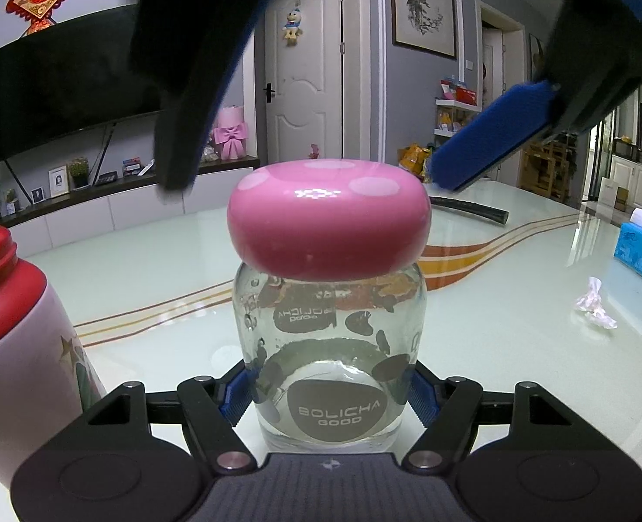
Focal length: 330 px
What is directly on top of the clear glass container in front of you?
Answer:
A pink spotted lid
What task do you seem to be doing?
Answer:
I seem to be positioning my gripper around a glass jar, perhaps to grasp it.
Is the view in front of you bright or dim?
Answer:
Bright, indoor lighting
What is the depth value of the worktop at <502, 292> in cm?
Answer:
29.3 cm
